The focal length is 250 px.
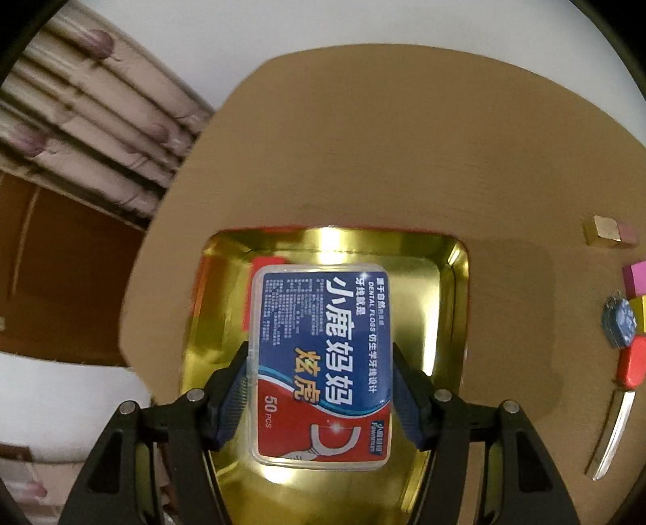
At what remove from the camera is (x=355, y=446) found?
0.267 feet

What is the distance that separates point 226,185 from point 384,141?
0.496ft

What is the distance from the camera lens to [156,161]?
1.537 feet

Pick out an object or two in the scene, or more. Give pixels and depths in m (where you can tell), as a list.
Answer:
- dental floss box (321,364): 0.094 m
- gold-lined tin (448,291)

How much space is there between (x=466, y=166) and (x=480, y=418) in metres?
0.172

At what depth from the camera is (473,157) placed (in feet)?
0.511

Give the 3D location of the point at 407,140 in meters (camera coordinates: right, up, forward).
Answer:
(0.070, 0.113, 0.175)

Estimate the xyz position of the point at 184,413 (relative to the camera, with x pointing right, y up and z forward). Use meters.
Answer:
(-0.044, -0.043, 0.062)

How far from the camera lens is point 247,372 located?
0.095 m

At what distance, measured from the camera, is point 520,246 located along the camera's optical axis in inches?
5.17

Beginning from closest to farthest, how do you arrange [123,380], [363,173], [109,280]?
1. [363,173]
2. [109,280]
3. [123,380]

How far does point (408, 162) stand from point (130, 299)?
321mm

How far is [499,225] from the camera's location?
140mm

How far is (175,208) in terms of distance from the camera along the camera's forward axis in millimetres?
241

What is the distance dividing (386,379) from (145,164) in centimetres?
65.9

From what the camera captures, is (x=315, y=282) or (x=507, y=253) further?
(x=507, y=253)

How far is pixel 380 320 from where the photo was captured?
0.098 meters

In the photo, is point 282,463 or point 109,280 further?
point 109,280
